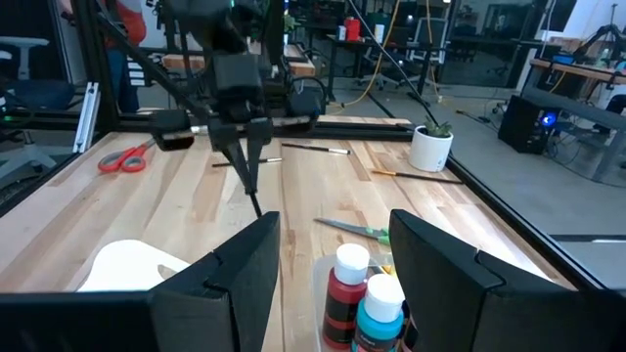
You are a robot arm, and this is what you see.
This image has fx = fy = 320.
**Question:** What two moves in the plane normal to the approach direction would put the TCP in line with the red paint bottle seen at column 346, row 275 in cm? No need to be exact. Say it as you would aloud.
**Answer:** Two centimetres right, ten centimetres down

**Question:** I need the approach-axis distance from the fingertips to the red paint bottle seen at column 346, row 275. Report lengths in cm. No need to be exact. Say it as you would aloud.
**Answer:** Eleven centimetres

